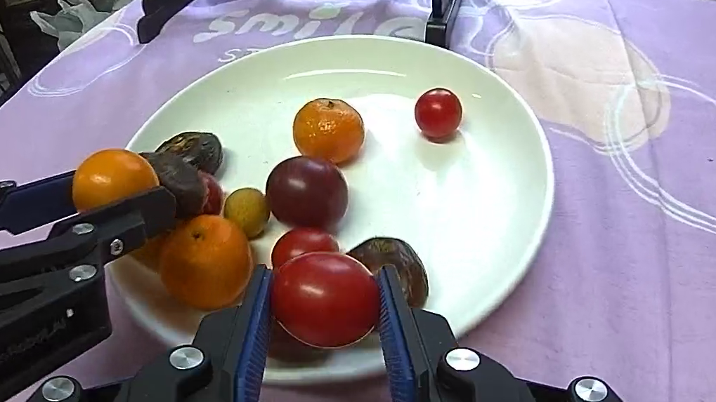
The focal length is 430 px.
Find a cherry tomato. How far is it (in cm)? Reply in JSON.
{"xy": [324, 297], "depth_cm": 10.7}
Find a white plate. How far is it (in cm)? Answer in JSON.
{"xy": [469, 201], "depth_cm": 22.8}
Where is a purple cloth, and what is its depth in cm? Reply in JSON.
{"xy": [641, 299], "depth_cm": 16.8}
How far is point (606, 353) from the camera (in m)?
0.16
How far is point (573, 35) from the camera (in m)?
0.32
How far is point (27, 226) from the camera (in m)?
0.14
